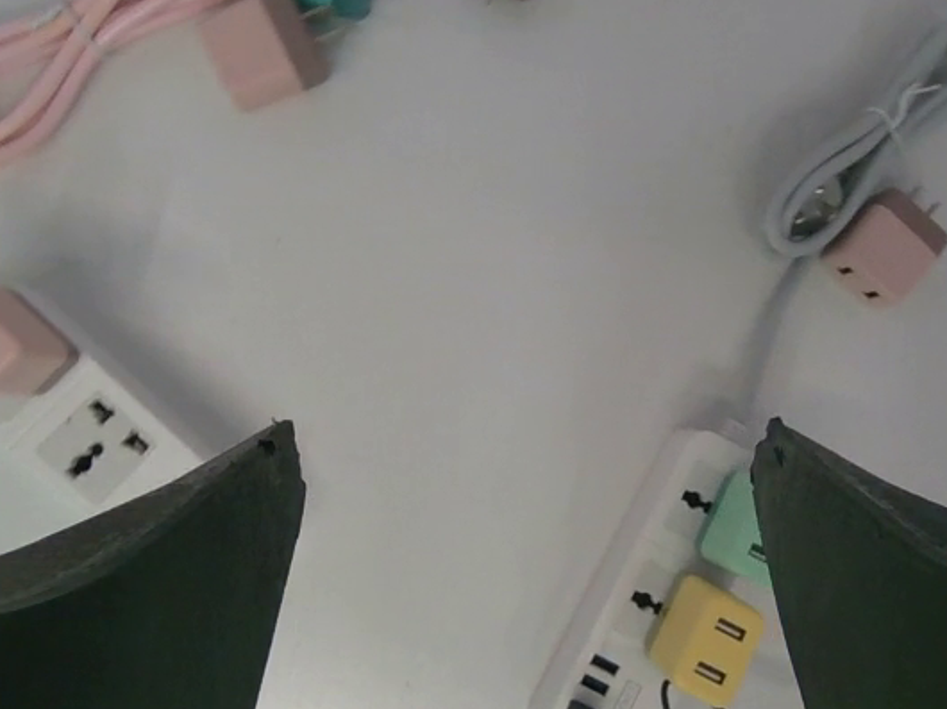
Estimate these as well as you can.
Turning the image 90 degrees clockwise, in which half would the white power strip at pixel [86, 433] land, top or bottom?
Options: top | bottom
top

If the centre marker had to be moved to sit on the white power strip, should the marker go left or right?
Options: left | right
left

